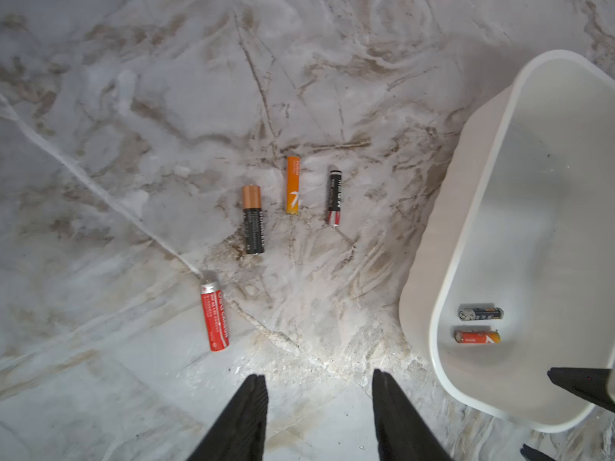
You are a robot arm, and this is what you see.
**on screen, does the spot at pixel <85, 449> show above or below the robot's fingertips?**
below

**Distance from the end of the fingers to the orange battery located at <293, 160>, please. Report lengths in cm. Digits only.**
15.3

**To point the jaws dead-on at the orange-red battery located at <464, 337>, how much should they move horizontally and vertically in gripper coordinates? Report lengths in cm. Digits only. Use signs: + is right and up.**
13.3, -9.4

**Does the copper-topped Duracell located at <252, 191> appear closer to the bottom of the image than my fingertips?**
no

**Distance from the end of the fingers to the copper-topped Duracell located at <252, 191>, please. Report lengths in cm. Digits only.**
14.0

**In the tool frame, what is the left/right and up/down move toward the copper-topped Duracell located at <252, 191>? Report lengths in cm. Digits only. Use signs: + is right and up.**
-5.1, 3.1

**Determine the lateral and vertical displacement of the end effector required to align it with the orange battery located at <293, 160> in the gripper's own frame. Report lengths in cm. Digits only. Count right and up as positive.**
-2.2, 4.9

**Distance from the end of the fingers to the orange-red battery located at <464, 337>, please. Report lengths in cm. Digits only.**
19.8

